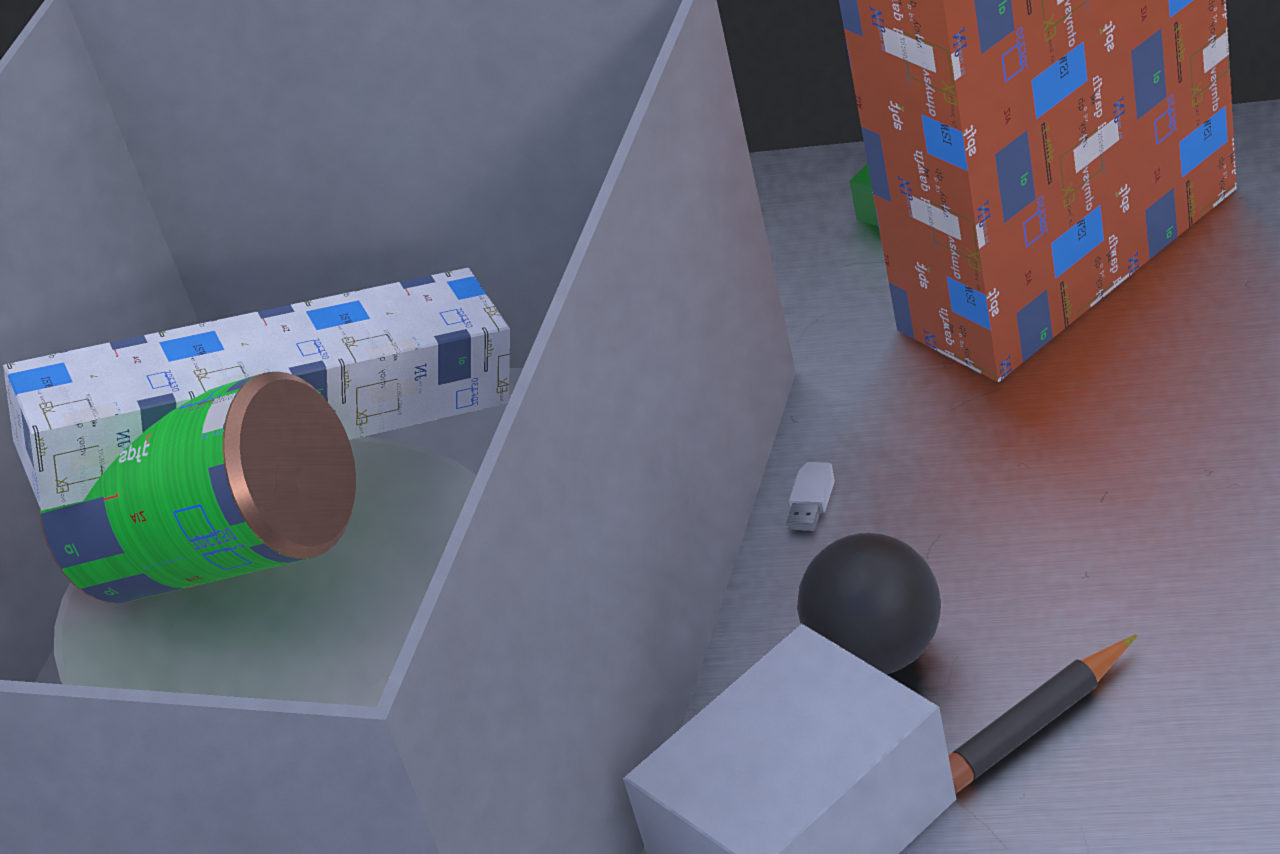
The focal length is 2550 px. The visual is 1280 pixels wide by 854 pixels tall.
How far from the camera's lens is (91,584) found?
1017 mm

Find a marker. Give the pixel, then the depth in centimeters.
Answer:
(1031, 714), 97.4 centimeters

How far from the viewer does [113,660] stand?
3.350 feet

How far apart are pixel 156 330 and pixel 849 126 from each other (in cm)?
63.4

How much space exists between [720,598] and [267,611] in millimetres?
187

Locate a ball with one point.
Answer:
[872,599]

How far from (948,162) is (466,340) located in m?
0.21

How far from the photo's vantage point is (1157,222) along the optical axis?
1.17 m

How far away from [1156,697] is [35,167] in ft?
1.71

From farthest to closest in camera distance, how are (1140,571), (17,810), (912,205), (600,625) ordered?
(912,205), (1140,571), (600,625), (17,810)

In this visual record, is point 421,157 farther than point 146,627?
Yes

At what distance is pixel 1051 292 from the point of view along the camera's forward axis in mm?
1133

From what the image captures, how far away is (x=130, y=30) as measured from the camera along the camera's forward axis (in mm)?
1123

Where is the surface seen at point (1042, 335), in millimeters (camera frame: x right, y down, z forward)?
(180, -41, 1142)

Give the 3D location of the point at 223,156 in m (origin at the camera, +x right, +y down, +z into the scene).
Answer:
(-0.190, -0.123, 1.161)

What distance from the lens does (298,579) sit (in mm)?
1057

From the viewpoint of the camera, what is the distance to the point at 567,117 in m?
1.09

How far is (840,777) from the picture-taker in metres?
0.92

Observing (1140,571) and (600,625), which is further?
(1140,571)
